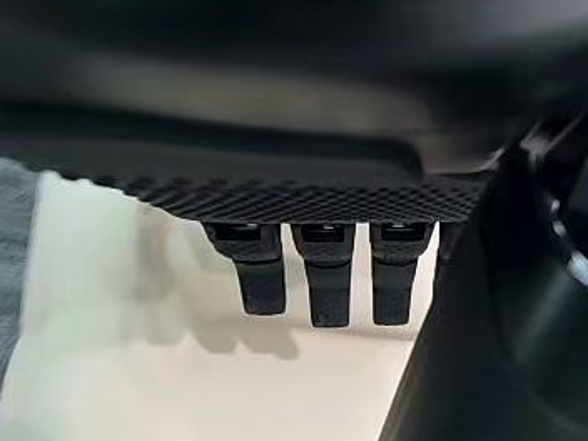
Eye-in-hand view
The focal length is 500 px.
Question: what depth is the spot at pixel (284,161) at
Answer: 67 millimeters.

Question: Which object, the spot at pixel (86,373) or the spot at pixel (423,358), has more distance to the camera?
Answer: The spot at pixel (86,373).

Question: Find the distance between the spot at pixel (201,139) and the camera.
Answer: 64 millimeters.

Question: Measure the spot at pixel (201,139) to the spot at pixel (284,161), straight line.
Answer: 10 millimeters.

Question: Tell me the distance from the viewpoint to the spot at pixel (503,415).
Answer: 58 millimeters.

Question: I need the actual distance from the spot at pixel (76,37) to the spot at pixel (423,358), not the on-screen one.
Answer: 56 millimeters.

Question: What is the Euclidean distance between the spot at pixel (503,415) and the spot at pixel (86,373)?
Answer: 158 millimeters.

